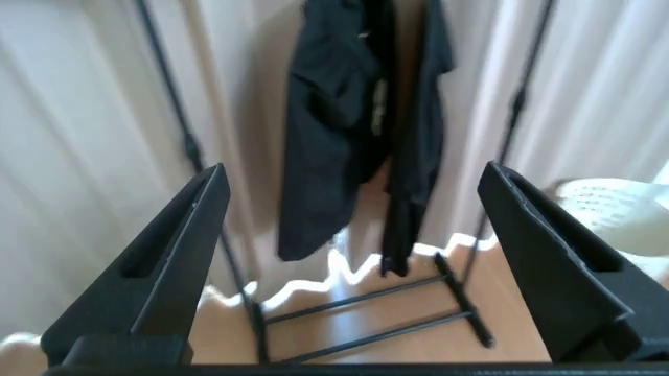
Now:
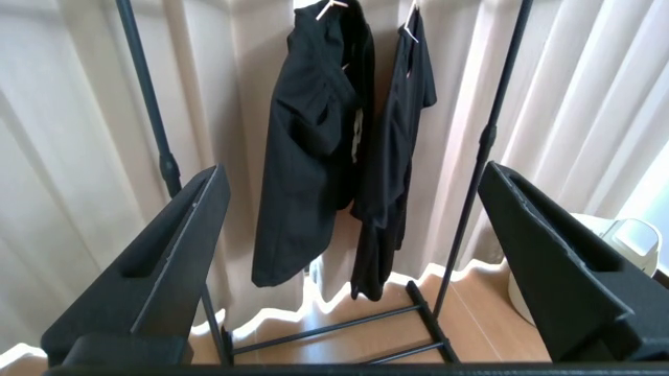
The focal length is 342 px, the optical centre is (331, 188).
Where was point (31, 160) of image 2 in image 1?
[62, 144]
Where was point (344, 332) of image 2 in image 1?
[371, 302]
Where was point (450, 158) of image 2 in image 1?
[477, 124]
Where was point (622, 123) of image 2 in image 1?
out of view
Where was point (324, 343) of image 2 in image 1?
[352, 312]
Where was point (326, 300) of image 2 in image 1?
[353, 271]
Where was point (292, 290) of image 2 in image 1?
[318, 262]
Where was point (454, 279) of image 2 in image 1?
[482, 248]
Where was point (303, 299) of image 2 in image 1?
[330, 270]
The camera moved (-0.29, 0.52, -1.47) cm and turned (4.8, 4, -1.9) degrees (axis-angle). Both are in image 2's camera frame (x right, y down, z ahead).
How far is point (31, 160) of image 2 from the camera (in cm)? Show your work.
In image 1: (62, 144)
Lens distortion: small
With the camera's turn undone = (62, 144) rotated by (-4.8, -4, 1.9) degrees = (25, 161)
Shift in x = 25 - 31 = -6 px, too small to triangulate
Depth by eye ≈ 81.6 cm
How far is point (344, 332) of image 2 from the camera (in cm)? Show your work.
In image 1: (371, 302)
Lens distortion: small
With the camera's turn undone = (371, 302) rotated by (-4.8, -4, 1.9) degrees = (343, 335)
Shift in y = 335 - 332 = 3 px, too small to triangulate
Depth by eye ≈ 130.9 cm
